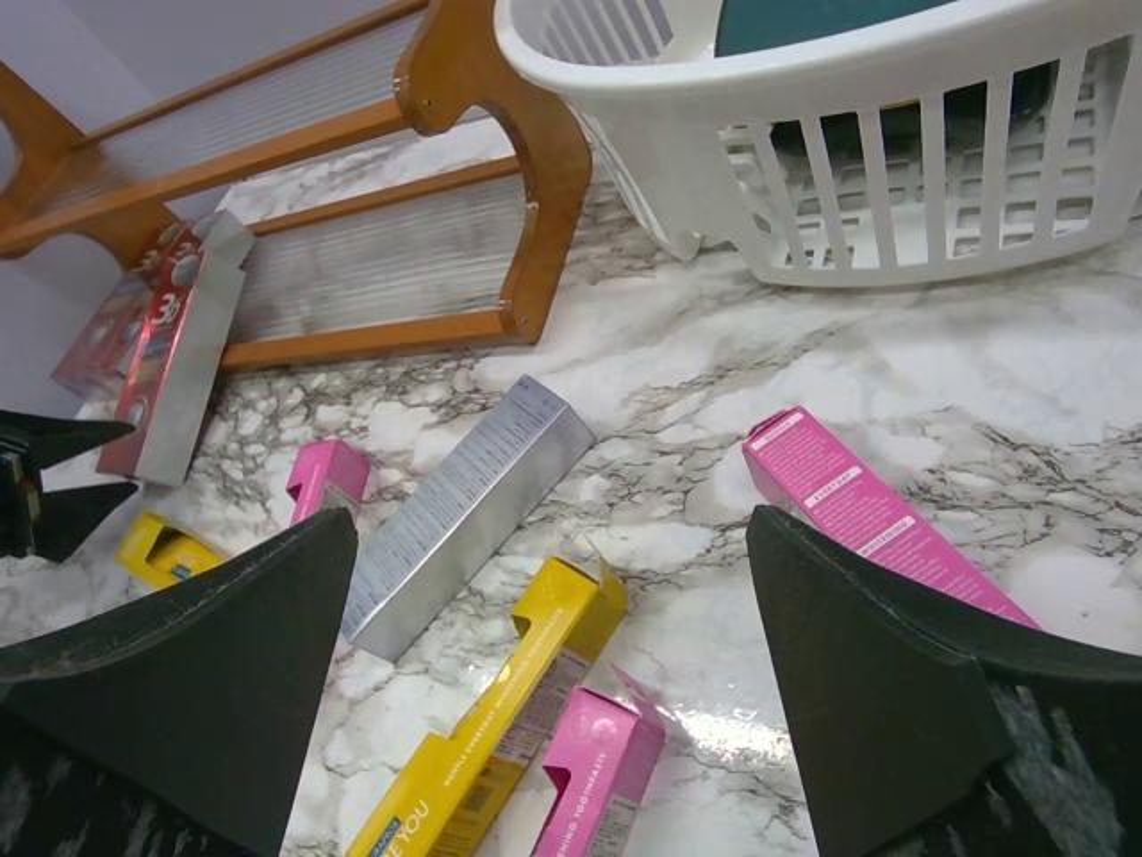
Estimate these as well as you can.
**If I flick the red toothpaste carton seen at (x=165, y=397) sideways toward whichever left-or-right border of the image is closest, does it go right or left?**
left

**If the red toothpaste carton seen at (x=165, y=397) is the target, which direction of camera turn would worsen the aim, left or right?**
right

